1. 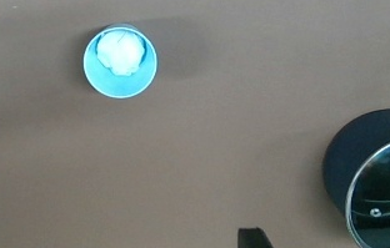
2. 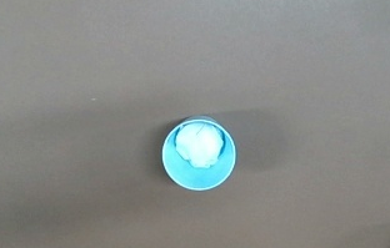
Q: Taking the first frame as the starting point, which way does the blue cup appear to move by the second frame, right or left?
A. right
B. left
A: A
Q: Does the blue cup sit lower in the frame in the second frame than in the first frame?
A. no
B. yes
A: B
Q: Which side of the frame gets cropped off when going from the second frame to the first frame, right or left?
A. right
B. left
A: B
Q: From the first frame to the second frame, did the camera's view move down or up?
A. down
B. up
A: B
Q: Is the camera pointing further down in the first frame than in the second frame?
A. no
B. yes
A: B
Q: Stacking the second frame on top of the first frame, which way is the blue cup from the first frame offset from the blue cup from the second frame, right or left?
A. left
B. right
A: A
